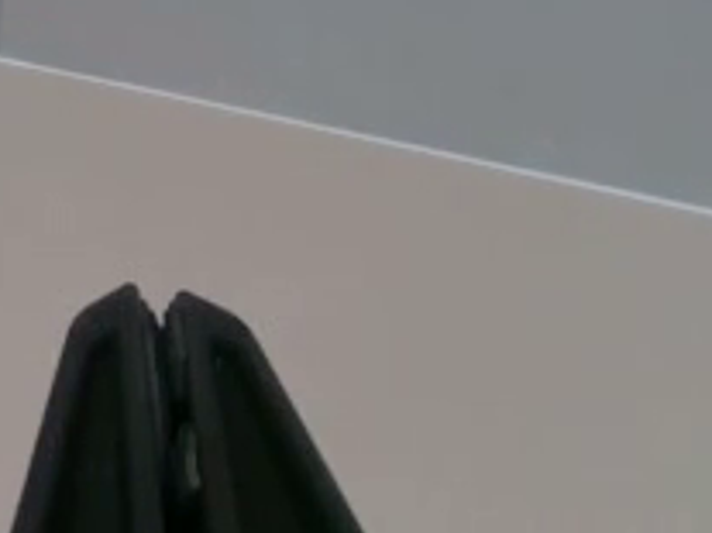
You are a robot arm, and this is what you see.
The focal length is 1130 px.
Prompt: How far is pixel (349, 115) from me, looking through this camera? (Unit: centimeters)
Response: 73.3

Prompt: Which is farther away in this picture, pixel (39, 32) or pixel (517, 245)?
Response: pixel (39, 32)

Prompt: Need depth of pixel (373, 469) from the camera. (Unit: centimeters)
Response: 39.8

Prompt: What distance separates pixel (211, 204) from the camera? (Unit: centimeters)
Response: 51.8

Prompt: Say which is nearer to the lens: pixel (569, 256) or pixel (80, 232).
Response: pixel (80, 232)

